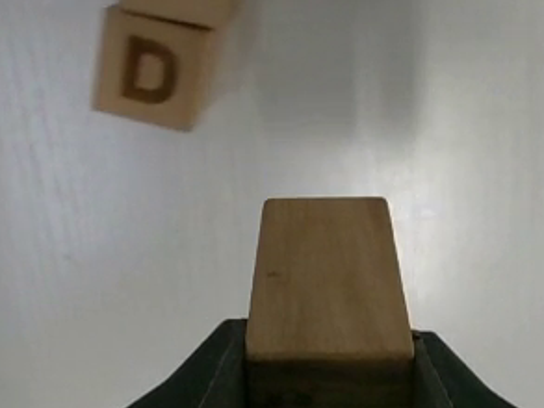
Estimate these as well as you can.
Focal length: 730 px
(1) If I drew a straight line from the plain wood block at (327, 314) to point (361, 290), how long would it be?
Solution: 10 millimeters
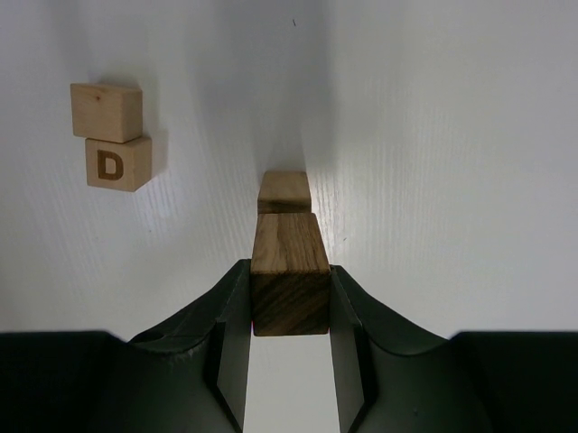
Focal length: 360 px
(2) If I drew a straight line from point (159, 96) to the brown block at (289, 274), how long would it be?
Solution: 164 millimeters
